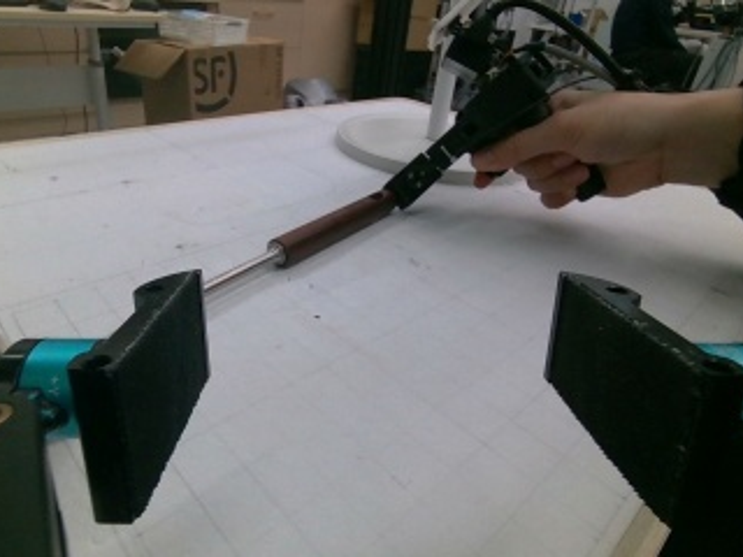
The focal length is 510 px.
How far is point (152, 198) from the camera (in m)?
0.372
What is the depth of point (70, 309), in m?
0.250
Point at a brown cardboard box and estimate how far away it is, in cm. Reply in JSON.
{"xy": [205, 82], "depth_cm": 177.4}
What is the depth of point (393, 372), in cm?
23.0
